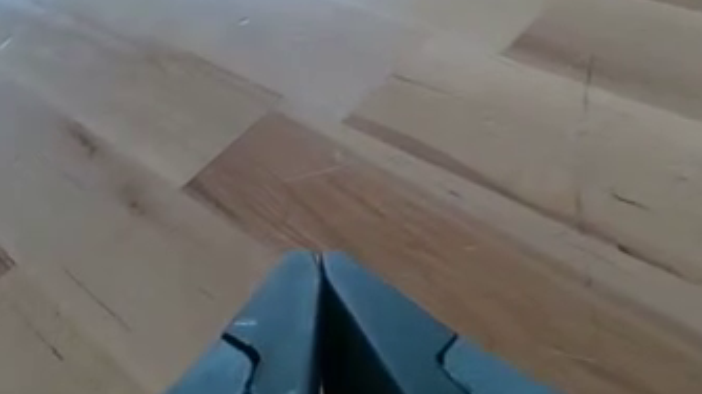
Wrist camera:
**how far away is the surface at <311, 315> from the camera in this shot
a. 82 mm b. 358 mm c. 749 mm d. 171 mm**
a. 82 mm

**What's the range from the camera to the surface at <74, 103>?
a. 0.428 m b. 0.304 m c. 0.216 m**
c. 0.216 m

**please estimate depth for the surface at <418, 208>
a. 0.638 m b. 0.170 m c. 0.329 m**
b. 0.170 m

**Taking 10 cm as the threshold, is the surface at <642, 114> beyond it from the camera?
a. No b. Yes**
b. Yes

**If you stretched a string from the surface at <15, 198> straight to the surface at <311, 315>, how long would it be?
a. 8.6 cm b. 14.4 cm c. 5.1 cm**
b. 14.4 cm

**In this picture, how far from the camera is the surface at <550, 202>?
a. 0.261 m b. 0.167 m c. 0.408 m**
b. 0.167 m

